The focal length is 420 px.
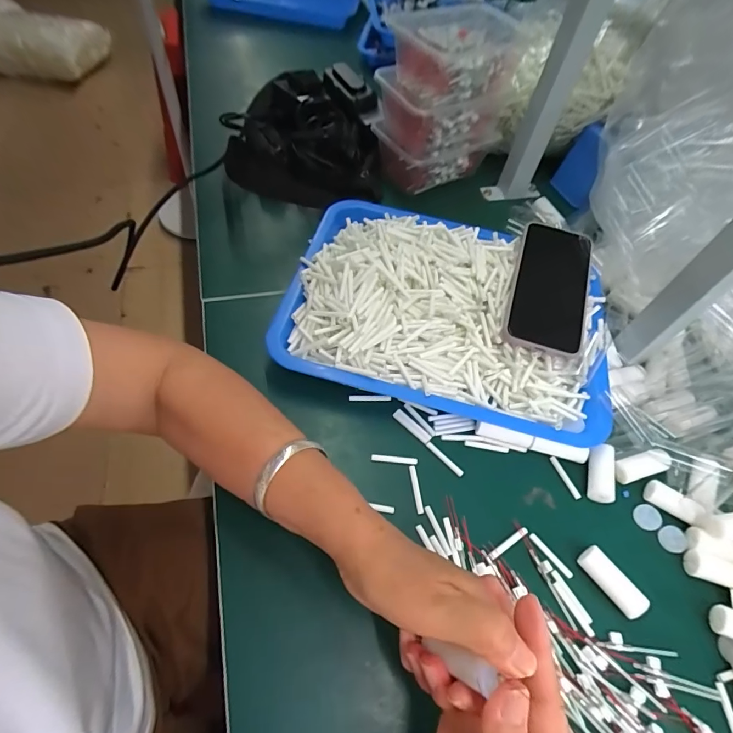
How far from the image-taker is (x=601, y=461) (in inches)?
14.78

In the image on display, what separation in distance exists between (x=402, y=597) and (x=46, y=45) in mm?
2525

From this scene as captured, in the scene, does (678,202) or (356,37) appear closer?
(678,202)

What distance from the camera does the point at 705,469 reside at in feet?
1.191

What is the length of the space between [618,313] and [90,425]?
0.525 meters

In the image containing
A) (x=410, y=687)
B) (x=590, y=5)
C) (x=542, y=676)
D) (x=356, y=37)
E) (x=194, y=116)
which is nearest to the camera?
(x=542, y=676)

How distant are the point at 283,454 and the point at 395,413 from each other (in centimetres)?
14.3

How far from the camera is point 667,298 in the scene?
387 millimetres

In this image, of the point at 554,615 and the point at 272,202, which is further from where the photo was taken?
the point at 272,202

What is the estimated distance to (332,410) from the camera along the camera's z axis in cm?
39.8

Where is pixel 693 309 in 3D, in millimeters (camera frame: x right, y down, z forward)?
(291, -51, 372)

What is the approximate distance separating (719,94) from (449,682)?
1.883 feet

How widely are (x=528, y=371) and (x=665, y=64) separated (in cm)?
37.7

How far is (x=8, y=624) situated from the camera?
0.698 feet

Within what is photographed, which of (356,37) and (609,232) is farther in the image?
(356,37)

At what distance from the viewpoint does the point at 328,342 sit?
39.3 cm

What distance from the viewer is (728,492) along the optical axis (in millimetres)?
353

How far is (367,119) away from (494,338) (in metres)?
0.369

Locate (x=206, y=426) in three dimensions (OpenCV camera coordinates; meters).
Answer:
(-0.113, 0.042, 0.294)

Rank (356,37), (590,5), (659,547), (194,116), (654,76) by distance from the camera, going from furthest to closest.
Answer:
1. (194,116)
2. (356,37)
3. (654,76)
4. (590,5)
5. (659,547)

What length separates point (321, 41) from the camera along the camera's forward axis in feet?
2.339

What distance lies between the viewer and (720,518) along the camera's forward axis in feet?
1.114

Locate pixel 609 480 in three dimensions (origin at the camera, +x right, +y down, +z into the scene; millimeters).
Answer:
(215, 101, 368)
